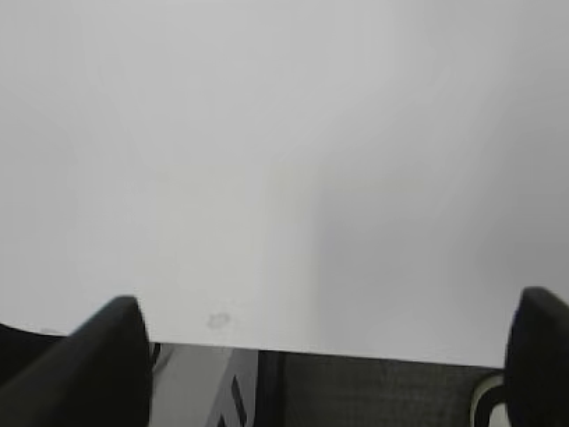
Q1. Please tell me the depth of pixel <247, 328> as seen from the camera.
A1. Looks like 239 millimetres.

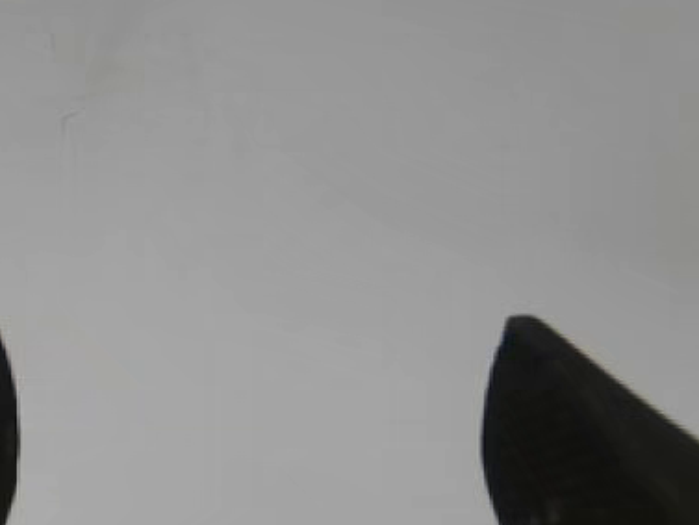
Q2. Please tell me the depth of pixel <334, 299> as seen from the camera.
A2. Looks like 375 millimetres.

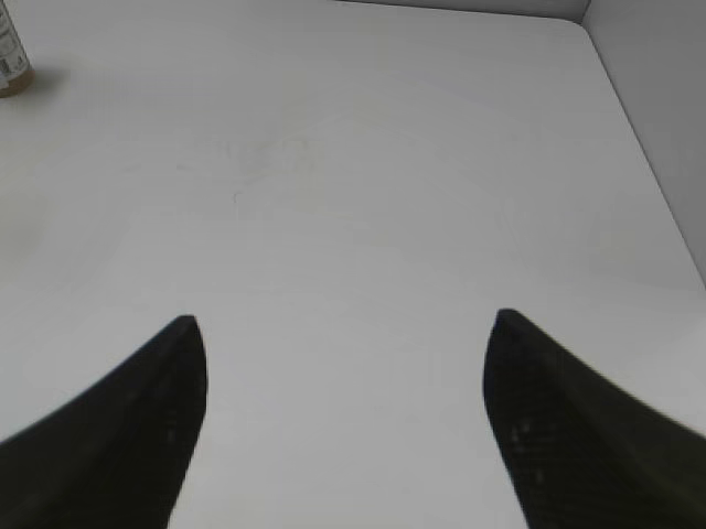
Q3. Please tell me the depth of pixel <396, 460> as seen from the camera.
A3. Looks like 311 millimetres.

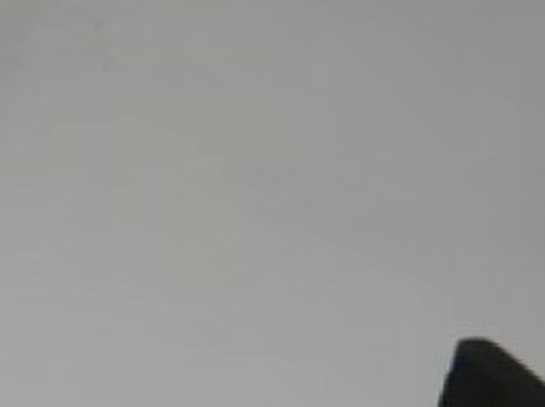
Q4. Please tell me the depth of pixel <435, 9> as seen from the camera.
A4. Looks like 491 millimetres.

